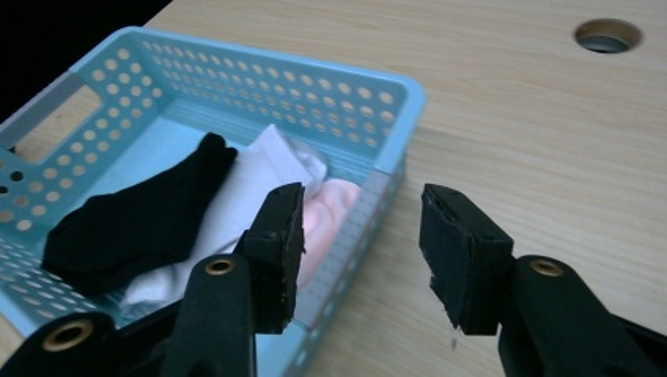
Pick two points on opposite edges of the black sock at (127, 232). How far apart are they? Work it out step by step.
Real size ≈ 13.7 cm
Edge pixels: (55, 272), (220, 183)
Size in the image = √((220 − 55)² + (272 − 183)²) = 187 px
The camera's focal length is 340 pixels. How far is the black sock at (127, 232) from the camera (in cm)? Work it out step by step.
Distance from the camera = focal length × real size / size in the image = 340 × 13.7 / 187 = 24.9 cm
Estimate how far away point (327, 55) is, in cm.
36.0
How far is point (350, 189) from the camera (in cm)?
24.8
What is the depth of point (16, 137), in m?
0.266
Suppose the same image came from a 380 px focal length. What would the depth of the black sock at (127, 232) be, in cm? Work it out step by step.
Distance from the camera = focal length × real size / size in the image = 380 × 13.7 / 187 = 27.8 cm
